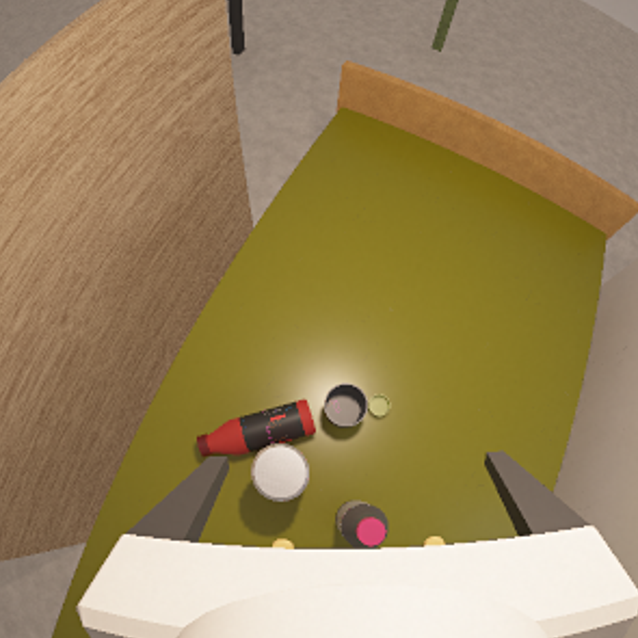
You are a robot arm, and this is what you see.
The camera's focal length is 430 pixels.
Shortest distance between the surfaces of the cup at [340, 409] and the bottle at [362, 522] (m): 0.100
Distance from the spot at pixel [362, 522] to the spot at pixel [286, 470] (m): 0.102
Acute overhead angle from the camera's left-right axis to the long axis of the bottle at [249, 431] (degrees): 16
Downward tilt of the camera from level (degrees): 69
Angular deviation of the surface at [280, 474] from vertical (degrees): 90
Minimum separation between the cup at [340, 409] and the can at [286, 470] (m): 0.060
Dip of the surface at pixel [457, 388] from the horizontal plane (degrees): 0
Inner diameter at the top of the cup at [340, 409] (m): 0.054
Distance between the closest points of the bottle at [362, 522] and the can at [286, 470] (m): 0.057
